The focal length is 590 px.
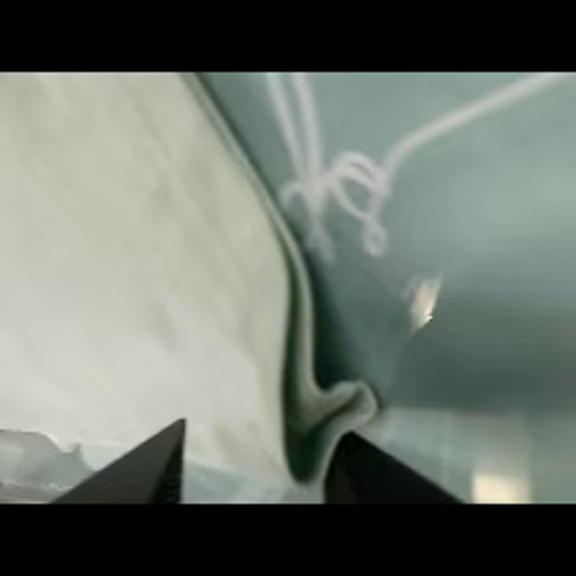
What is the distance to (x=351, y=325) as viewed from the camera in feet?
0.517

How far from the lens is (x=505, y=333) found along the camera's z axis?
134mm

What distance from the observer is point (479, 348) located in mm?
140

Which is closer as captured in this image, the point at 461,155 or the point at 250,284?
the point at 461,155

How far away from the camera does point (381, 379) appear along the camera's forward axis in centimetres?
16.4

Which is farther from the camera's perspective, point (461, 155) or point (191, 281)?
point (191, 281)

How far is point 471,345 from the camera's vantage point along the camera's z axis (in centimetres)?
14.1

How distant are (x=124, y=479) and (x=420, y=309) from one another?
0.082 metres

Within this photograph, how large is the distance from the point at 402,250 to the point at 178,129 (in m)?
0.061

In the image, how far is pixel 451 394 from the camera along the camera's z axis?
15.4 cm

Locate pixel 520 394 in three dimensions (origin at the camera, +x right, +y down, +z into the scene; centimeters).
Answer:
(6.5, 1.8, 14.3)

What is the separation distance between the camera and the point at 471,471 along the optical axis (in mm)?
169

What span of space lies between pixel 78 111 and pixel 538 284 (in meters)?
0.121

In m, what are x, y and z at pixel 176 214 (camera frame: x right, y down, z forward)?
(-0.020, -0.029, 0.162)

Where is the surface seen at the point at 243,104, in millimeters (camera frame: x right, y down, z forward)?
(-2, -48, 131)

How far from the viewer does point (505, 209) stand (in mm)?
116

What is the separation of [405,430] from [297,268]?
6.0 cm

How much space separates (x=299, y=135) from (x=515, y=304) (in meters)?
0.060

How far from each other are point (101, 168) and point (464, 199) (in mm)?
98

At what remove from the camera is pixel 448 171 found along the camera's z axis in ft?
0.383

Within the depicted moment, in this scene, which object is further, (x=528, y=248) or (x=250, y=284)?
(x=250, y=284)
